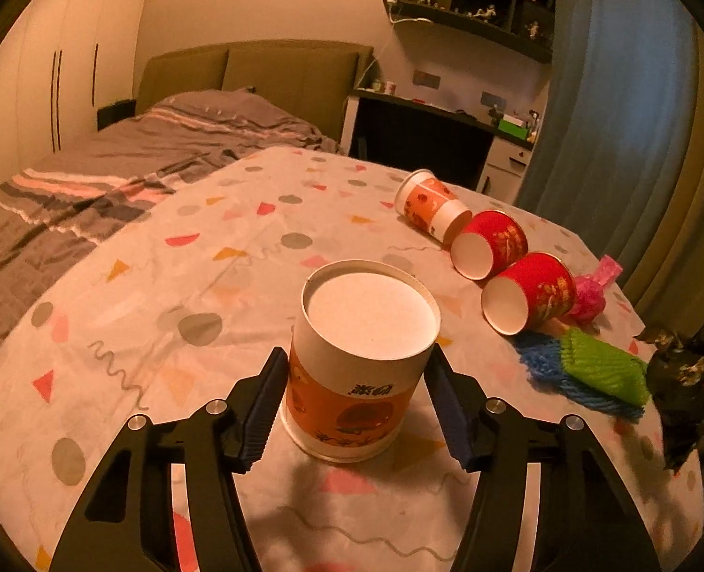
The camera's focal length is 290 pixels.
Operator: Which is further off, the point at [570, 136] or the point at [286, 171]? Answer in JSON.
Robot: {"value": "point at [570, 136]"}
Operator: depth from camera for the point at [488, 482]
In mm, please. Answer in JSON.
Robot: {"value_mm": 47}
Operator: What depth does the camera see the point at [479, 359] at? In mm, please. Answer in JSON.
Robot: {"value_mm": 200}
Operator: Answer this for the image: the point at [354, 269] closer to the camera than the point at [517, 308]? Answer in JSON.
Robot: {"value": true}
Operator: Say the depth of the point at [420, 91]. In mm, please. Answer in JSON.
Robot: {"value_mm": 1476}
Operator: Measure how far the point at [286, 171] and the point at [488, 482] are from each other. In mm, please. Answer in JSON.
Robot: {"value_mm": 491}
